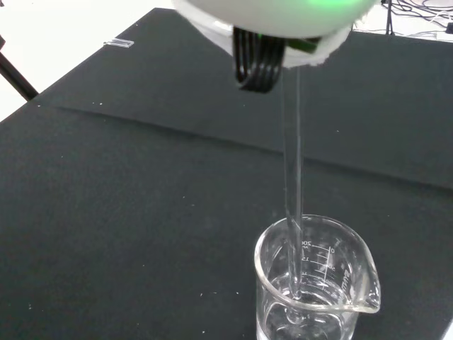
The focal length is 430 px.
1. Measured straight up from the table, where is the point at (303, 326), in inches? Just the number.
2.8
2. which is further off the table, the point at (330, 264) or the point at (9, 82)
point at (330, 264)
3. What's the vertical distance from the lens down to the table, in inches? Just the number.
12.0
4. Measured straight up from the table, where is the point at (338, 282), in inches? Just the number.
2.0
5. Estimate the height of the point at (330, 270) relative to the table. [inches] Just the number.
2.2
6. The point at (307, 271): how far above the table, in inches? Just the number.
1.9
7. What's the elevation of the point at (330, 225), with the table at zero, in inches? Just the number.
3.7
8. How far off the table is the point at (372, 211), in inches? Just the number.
0.0
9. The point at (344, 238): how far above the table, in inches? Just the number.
3.5
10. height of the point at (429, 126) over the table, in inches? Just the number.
0.0
